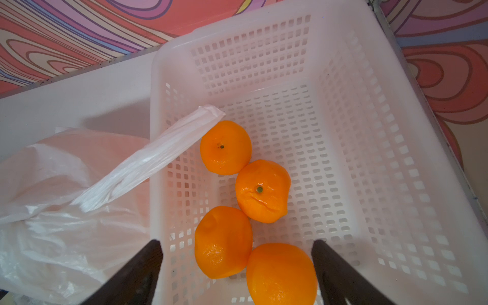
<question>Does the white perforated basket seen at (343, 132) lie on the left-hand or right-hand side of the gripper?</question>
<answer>Right</answer>
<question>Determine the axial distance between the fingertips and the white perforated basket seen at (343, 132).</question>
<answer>164 mm</answer>
